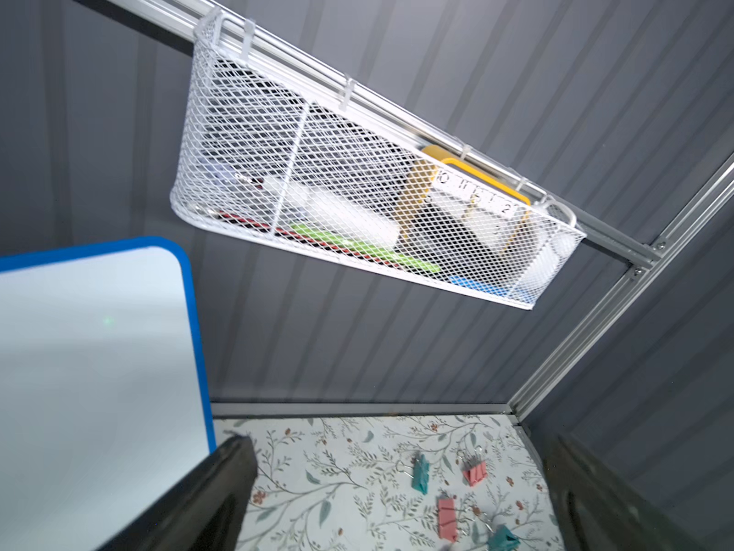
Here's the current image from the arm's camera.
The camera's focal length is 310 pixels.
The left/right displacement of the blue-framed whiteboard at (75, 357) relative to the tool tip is 6.3 inches to the left.
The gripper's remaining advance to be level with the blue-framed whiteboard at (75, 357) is 2.3 inches.
